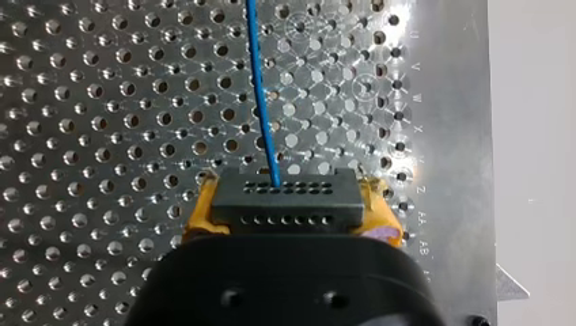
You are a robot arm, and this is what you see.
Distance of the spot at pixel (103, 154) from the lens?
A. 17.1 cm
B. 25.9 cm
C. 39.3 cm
B.
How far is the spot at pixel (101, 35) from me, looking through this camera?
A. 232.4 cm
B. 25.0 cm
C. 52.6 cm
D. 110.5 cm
B.
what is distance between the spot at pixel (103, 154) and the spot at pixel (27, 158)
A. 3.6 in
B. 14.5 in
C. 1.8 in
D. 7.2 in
C.
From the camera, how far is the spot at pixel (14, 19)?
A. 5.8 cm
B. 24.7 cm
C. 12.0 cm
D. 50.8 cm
B.
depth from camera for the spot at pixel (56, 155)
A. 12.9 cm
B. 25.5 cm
B.
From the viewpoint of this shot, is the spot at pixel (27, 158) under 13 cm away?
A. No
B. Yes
A.
